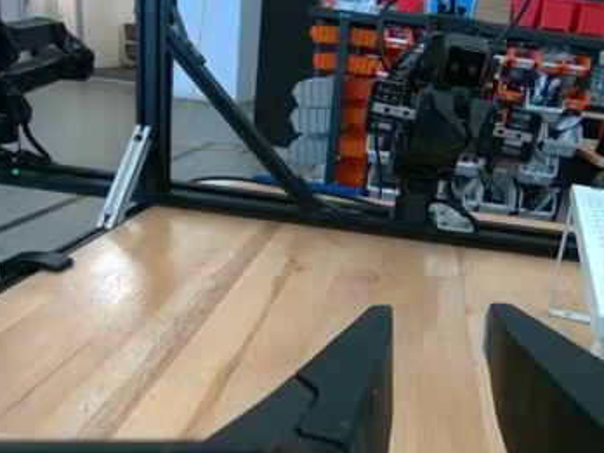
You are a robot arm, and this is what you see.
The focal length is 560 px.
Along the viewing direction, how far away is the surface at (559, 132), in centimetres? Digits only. 217.3
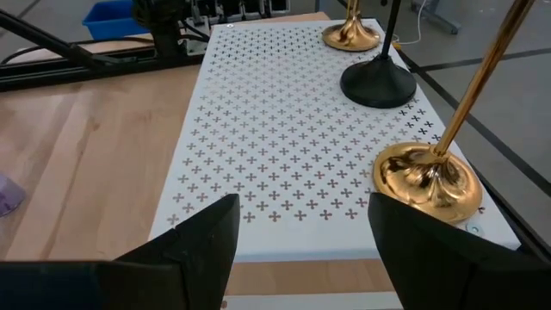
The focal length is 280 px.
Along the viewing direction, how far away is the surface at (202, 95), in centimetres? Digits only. 26.6
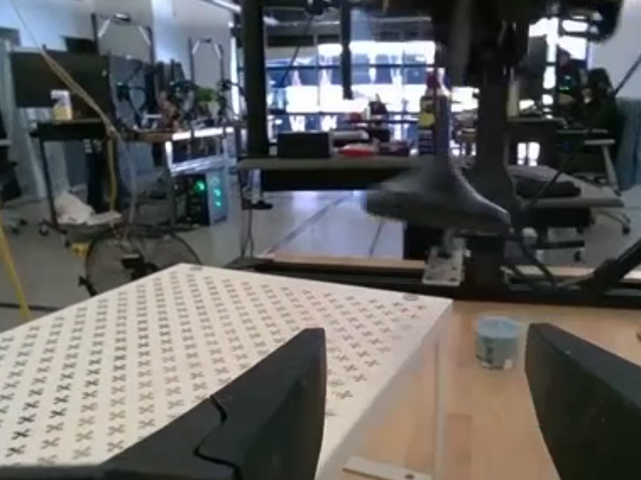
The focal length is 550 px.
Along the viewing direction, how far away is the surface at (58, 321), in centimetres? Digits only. 32.7
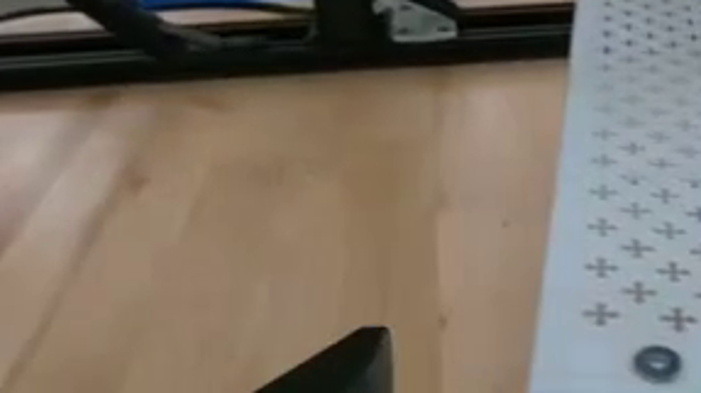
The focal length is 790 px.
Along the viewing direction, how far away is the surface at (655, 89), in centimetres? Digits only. 24.3
